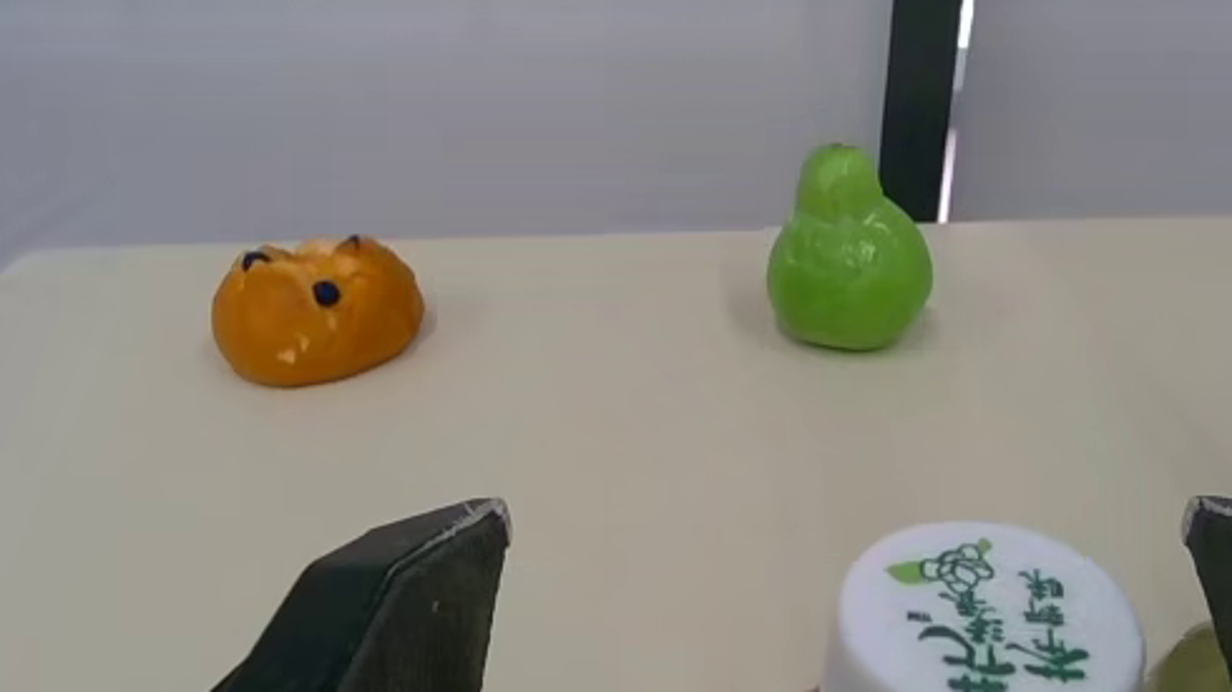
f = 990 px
Which side edge of the image, right or left, would the green pear toy reach if pushed sideways along the longest route out?
(a) left (b) right
Answer:
a
If an editor dragged the two together until they overlapped, respecting occlusion by depth, which of the white cap at x=984, y=663 or the green pear toy would stay fully visible?
(a) the white cap (b) the green pear toy
Answer:
a
Laying a cloth over one half of the frame, right or left, which half leaves the white cap at x=984, y=663 uncovered?
(a) left (b) right
Answer:
a
For a close-range photo scan at the same distance, which of the white cap at x=984, y=663 or the green pear toy would take more shots to cover completely?
(a) the white cap (b) the green pear toy
Answer:
b
Moving straight at a fixed speed, which of the white cap at x=984, y=663 or the green pear toy would take the camera more seconds to touch?
(a) the green pear toy (b) the white cap
Answer:
a
Photographed from the same distance, which would take up more pixels in the image, the white cap at x=984, y=663 or the green pear toy?
(a) the green pear toy (b) the white cap
Answer:
a
